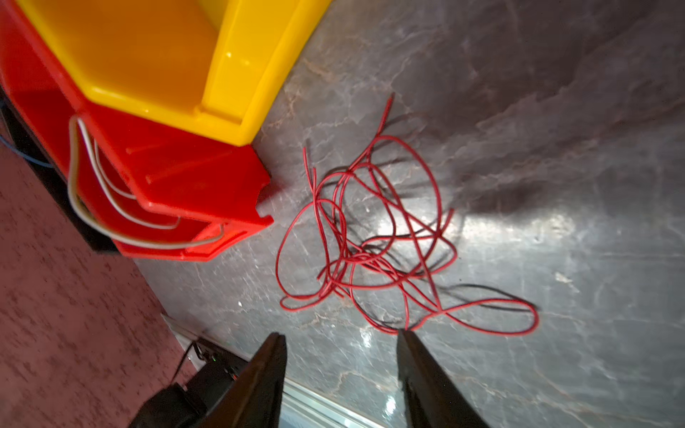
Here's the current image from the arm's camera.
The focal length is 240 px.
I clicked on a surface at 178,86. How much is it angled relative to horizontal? 87 deg
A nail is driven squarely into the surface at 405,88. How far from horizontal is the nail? 90 deg
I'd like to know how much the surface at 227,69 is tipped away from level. 39 deg
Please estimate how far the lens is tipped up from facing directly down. 42 deg
